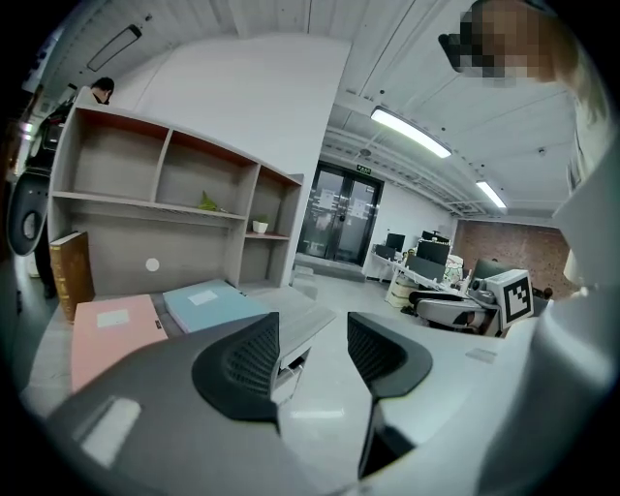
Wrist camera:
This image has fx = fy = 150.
What distance is there between point x=334, y=229 and point x=255, y=228 (feet)?
Answer:
~10.3 feet
Would you say point x=194, y=182 is behind point x=321, y=249, depth-wise, from the camera's view?
Answer:
No
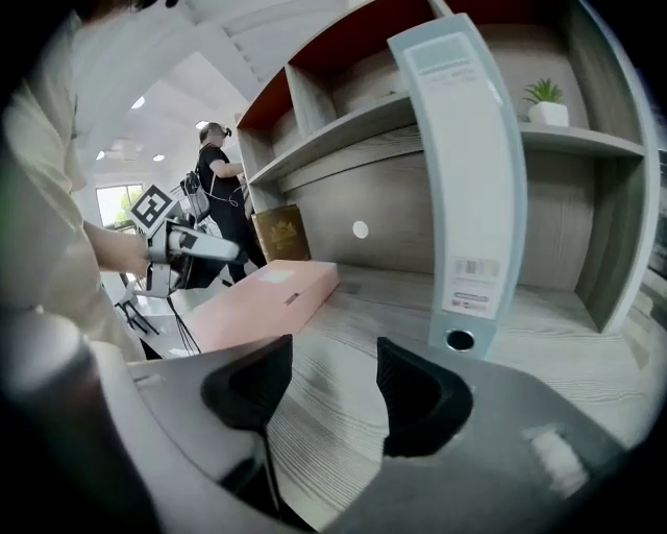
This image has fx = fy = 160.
What distance is there between point x=327, y=368 and point x=281, y=147 (feet)?
Answer:
~2.2 feet
Would you say point x=281, y=147 is behind point x=461, y=244, depth-wise, from the camera's view?
Answer:
Yes
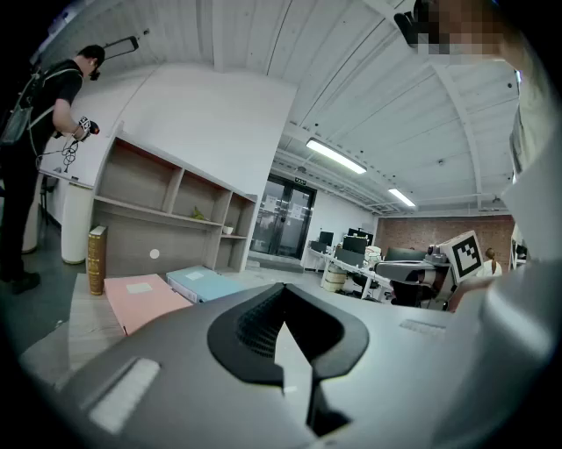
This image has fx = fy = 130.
What distance is there between point x=253, y=167 and point x=264, y=110 (feet)?
Answer:
~2.2 feet
Would you say point x=264, y=110 is behind point x=379, y=138, depth-wise, from the camera's view?
Answer:
No
